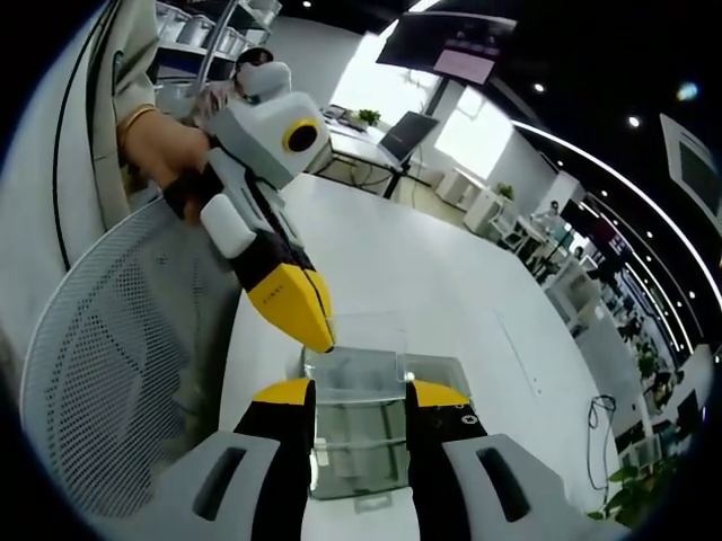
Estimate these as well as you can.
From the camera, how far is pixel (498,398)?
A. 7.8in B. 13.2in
B
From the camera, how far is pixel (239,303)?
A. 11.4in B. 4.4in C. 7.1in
A
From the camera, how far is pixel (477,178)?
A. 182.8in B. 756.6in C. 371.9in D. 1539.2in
A
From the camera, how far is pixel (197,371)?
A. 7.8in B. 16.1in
A
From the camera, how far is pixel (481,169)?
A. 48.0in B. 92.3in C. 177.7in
C
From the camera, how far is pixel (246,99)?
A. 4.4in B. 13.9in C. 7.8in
A
